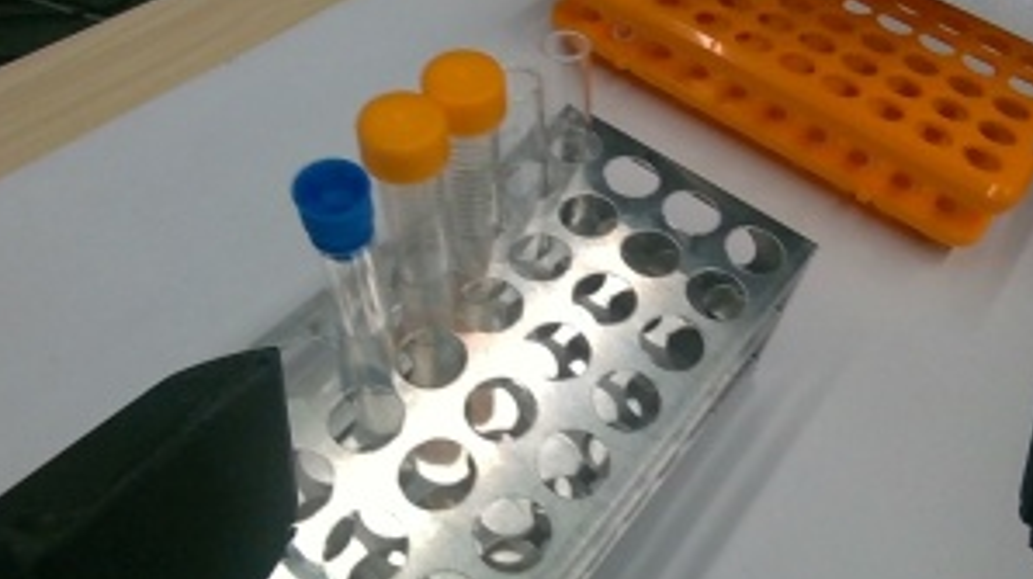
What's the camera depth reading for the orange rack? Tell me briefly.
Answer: Approximately 34.0cm.
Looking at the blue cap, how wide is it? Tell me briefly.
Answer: 1.5cm
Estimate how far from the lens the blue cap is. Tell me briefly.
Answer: Depth: 16.0cm.
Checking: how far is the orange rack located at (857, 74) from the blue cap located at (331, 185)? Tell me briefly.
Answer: About 26.5cm, straight-line.
